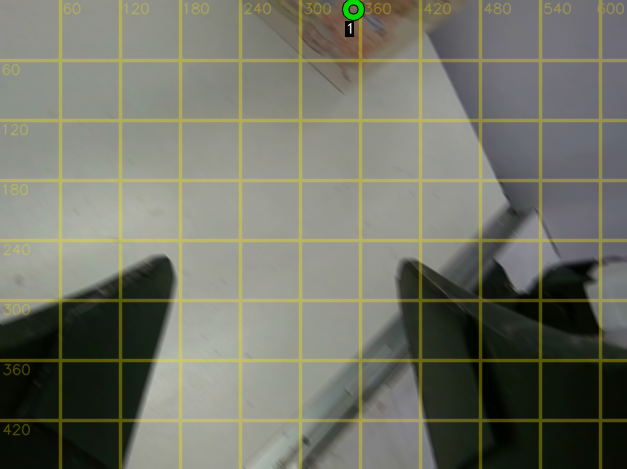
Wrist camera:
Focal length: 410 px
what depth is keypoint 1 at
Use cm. 39.8 cm
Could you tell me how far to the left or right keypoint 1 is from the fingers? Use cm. 5.7 cm to the right
